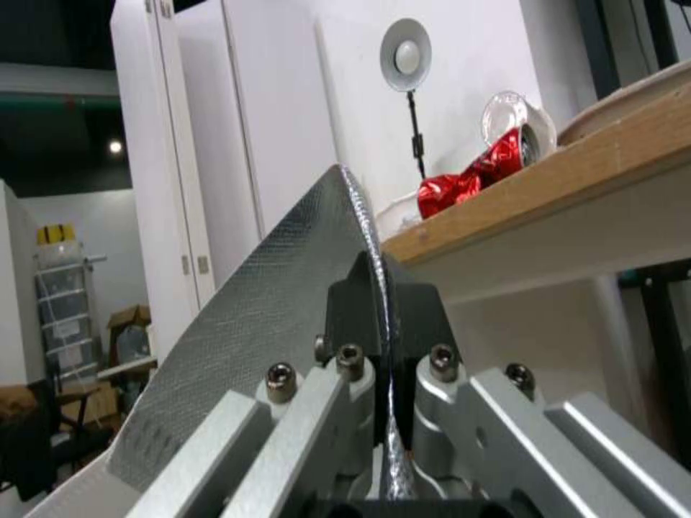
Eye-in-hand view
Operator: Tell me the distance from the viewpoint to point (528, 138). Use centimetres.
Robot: About 37.7 centimetres from the camera.
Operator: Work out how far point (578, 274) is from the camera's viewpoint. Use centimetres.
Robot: I'd estimate 29.0 centimetres.
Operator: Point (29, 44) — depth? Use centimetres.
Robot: 372.9 centimetres, roughly.
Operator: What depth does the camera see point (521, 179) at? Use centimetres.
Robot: Roughly 22.7 centimetres from the viewpoint.
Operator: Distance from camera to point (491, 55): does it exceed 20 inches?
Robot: yes
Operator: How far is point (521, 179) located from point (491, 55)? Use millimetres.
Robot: They're about 871 millimetres apart.
